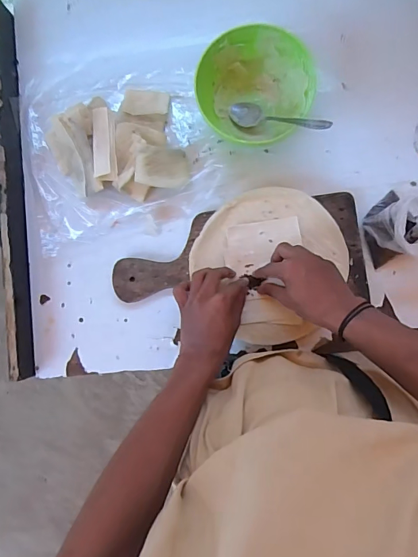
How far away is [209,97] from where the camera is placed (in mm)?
546

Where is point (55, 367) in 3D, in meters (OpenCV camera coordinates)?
(-0.225, 0.131, 0.594)

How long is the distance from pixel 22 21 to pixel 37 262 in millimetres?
354

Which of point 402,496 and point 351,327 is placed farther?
point 351,327

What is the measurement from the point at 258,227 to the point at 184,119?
0.638ft

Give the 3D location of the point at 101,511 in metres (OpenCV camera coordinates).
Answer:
(-0.087, 0.190, 0.331)

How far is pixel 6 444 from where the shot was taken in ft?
4.490

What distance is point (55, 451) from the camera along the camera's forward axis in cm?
135.6

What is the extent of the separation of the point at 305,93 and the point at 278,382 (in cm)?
36.5

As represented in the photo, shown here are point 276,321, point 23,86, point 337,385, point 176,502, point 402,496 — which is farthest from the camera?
point 23,86

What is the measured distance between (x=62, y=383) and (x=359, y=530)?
1.212m

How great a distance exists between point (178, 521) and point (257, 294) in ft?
1.032

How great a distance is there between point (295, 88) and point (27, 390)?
1195mm

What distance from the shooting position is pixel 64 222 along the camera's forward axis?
593 mm

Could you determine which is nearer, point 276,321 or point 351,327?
point 351,327

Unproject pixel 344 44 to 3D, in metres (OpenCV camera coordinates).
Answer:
(0.193, -0.334, 0.580)

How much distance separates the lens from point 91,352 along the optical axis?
59.5 cm

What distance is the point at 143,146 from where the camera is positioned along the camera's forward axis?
554mm

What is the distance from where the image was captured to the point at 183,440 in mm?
419

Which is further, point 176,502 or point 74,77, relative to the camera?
point 74,77

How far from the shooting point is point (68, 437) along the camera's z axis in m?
1.345

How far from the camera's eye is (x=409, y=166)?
56.8cm

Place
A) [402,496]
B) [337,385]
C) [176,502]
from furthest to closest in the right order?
1. [337,385]
2. [176,502]
3. [402,496]
